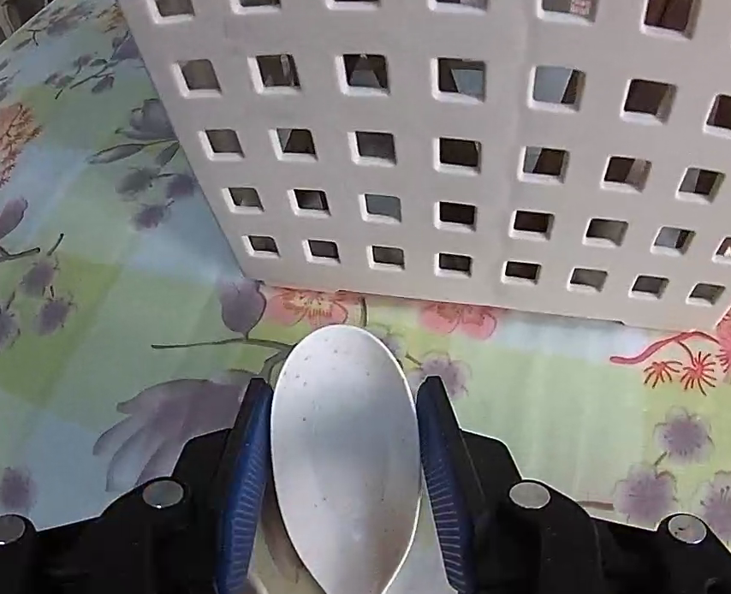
What distance separates the point at x=574, y=335 from the camera? Give it in centimetres. A rough figure will do.

14 cm

What distance separates the point at x=32, y=49 from the camera? Give it in centimetres. A rough figure will do.

31 cm

What distance separates the point at x=181, y=556 from the camera? Give it in centimetres. A rough figure will do.

7 cm

What distance separates the point at x=466, y=149 from the camera? Give it in centimetres. A rough figure will do.

10 cm

What distance separates the point at x=311, y=548 from the camera? Give it in centimetres. A rough figure will do.

11 cm

What distance separates the point at x=198, y=388 from the camera? Give it in centimetres. A rough figure will do.

14 cm

Would you say the point at x=673, y=581 sits under 10 cm away from the camera?

Yes

